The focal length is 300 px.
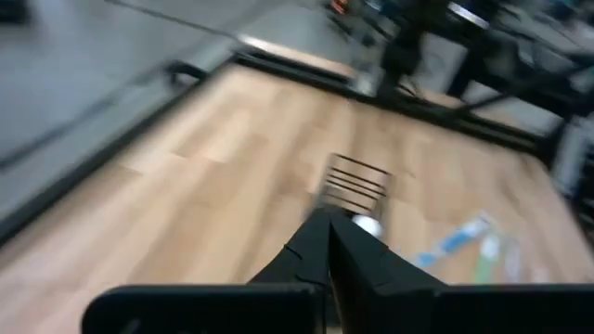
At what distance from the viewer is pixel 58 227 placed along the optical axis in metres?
0.307

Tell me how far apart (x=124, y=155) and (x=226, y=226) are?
6.60 inches

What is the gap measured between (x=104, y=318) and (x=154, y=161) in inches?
15.62

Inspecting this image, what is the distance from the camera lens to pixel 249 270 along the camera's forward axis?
1.088 feet

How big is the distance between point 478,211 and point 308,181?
267mm

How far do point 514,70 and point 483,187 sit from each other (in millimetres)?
336

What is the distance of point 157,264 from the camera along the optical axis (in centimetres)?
31.0

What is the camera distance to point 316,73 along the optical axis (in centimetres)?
63.8

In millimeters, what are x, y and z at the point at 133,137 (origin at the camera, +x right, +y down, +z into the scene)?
(-226, -45, 408)

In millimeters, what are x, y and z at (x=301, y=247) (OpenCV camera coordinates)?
(0, 19, 75)

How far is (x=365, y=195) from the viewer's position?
1.471 ft

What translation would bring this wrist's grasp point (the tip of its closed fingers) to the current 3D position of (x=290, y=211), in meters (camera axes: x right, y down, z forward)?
(-0.021, 0.034, 0.289)

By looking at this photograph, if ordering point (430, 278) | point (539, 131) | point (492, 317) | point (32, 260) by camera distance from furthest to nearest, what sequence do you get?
point (539, 131) > point (32, 260) > point (430, 278) > point (492, 317)

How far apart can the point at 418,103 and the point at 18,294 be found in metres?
0.657

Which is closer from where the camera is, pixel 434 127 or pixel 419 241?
pixel 419 241

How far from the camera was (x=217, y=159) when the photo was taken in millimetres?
426

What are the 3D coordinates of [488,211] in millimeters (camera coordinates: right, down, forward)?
(295, 64, 466)

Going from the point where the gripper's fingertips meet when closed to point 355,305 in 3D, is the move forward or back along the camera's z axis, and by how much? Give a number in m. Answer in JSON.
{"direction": "back", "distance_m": 0.038}

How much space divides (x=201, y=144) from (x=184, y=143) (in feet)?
0.079

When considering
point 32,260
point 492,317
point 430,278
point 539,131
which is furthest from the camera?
point 539,131

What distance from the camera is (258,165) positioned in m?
0.438

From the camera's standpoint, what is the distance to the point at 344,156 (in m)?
0.500

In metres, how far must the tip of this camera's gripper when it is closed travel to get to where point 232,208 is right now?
0.287

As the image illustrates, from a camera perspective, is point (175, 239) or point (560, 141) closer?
point (175, 239)

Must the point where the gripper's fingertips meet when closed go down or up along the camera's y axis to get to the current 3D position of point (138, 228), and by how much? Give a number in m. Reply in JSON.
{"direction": "down", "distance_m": 0.045}

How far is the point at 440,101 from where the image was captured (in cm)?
64.7

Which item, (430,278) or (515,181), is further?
(515,181)
